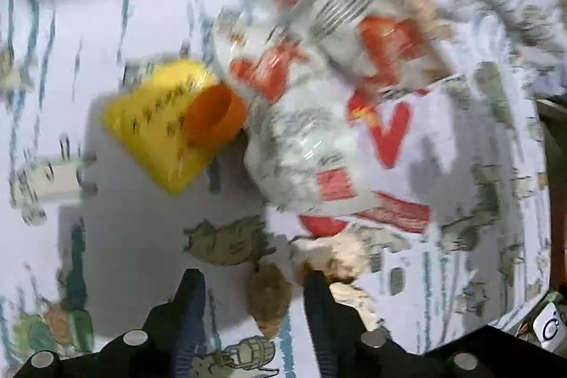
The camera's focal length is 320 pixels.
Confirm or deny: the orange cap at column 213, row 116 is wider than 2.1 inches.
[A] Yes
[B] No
B
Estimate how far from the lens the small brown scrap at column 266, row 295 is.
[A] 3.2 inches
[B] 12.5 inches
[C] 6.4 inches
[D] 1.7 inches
C
